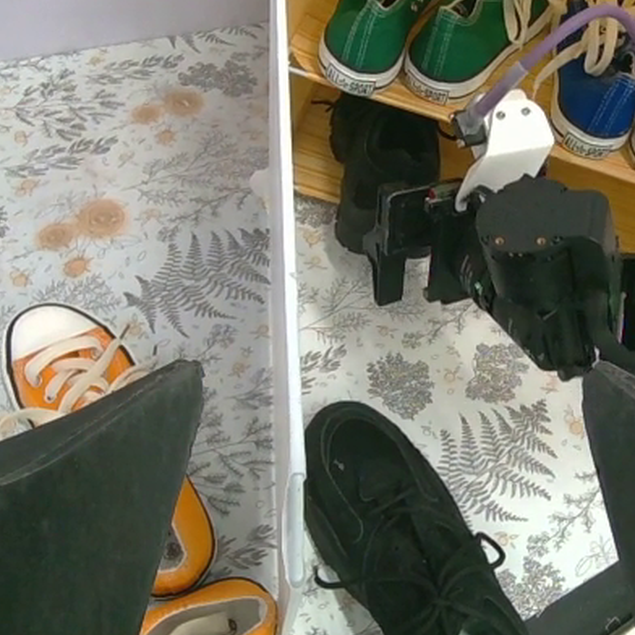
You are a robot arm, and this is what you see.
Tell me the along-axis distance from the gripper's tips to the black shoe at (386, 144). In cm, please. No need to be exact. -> About 37 cm.
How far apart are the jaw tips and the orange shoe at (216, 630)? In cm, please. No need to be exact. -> Roughly 33 cm.
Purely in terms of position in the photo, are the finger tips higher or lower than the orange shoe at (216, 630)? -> In the photo, the finger tips appear higher than the orange shoe at (216, 630).
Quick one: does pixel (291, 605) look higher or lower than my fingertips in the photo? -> In the photo, pixel (291, 605) appears lower than the fingertips.
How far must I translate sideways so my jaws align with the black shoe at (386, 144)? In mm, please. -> That's 13 mm to the left.
